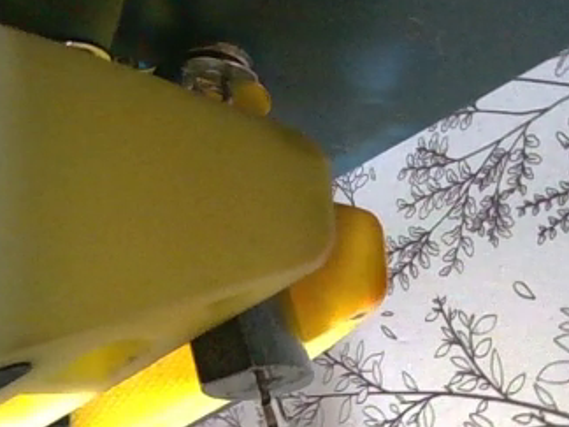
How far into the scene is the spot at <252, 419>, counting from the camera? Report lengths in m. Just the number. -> 0.198
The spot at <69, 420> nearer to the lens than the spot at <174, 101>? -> no
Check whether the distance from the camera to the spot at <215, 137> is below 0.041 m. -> no
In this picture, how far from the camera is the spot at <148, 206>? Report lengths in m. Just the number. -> 0.068
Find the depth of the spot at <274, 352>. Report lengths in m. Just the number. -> 0.083
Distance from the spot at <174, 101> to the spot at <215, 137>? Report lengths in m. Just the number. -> 0.006
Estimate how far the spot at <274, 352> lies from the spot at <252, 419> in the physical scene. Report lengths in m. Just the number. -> 0.123
